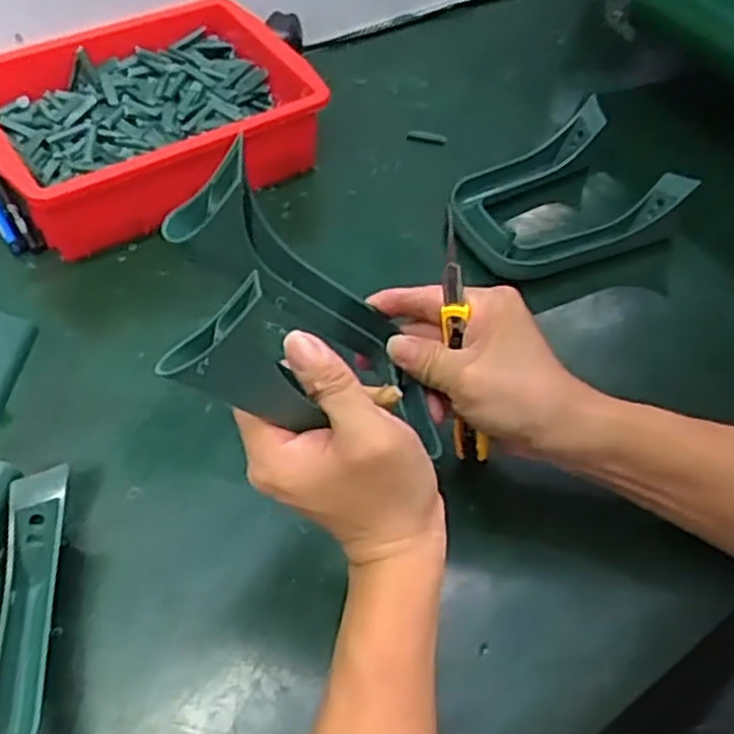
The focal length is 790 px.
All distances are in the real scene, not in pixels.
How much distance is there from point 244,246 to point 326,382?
0.319 feet

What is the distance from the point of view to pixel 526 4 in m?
0.88

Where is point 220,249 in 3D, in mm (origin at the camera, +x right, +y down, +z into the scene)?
(-73, -59, 393)

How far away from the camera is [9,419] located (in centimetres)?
52.0

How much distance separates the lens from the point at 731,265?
65.6 cm

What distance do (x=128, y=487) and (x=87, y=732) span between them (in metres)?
0.14

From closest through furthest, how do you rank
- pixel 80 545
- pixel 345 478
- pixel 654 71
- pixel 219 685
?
1. pixel 345 478
2. pixel 219 685
3. pixel 80 545
4. pixel 654 71

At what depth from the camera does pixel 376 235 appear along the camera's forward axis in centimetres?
62.2

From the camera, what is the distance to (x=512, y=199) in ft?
2.16

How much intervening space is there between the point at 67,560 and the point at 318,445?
0.681 ft

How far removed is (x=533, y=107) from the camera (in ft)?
2.49

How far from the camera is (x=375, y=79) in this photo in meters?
0.77

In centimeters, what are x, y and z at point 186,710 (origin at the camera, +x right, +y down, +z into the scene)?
(-9.3, 17.6, 40.3)

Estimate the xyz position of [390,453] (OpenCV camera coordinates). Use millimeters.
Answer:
(10, 36, 330)

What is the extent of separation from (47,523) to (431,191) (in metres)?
0.41

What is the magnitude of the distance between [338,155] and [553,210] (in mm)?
190

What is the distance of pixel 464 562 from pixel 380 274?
0.778ft

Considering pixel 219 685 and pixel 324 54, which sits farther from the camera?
pixel 324 54

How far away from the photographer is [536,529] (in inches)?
18.90

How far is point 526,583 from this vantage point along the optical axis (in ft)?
1.50

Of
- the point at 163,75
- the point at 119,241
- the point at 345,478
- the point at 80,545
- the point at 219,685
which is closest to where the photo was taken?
the point at 345,478

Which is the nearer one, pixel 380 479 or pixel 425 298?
pixel 380 479

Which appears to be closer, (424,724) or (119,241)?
(424,724)
